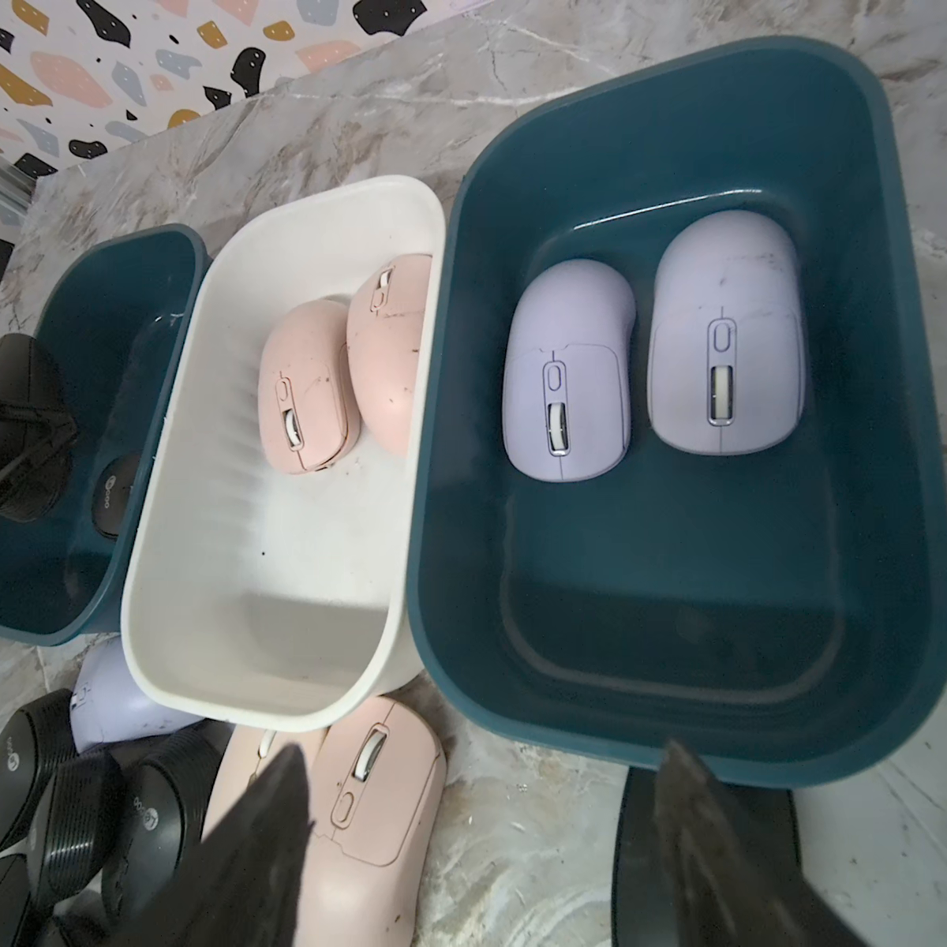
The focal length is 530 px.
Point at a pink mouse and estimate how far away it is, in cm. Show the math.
Location: (308, 412)
Edges: (296, 306), (315, 470)
Apparent span = √((315 - 296)² + (470 - 306)²) = 165 px
Physical span ≈ 9.4 cm
Distance = focal length · physical span / apparent span = 530 · 9.4 / 165 = 30.2 cm
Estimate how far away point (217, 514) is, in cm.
30.5
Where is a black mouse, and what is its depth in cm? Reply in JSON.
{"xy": [114, 484], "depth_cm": 34.1}
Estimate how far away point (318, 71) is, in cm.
43.6
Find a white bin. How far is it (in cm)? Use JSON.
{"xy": [267, 633], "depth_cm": 30.0}
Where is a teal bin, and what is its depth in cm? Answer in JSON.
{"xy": [724, 603], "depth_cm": 20.9}
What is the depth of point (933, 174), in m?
0.23
